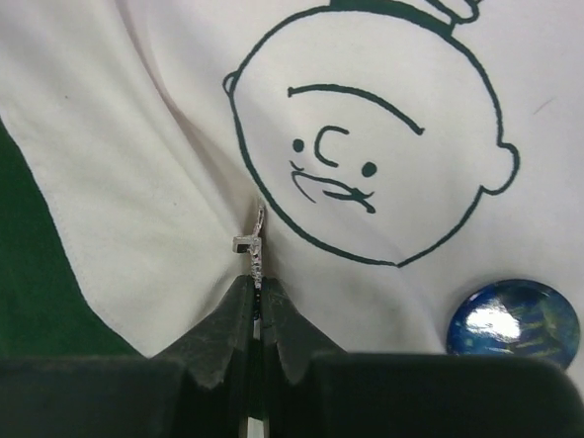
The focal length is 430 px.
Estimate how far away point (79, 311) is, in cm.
18.9
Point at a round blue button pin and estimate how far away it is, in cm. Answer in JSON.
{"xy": [516, 319], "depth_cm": 14.6}
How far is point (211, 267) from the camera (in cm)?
16.8
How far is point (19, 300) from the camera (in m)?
0.196
